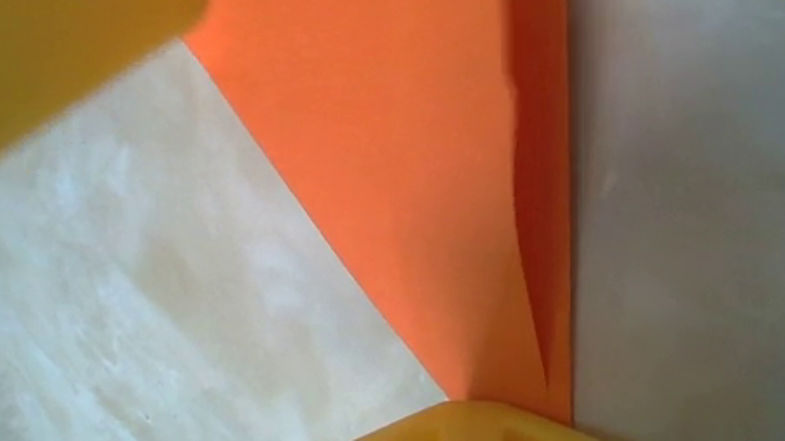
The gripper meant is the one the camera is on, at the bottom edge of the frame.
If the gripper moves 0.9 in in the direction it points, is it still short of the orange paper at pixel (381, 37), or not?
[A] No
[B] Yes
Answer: [A] No
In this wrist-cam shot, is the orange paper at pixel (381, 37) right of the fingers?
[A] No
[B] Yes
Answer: [A] No
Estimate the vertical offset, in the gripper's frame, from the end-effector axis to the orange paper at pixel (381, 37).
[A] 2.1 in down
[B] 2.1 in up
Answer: [B] 2.1 in up
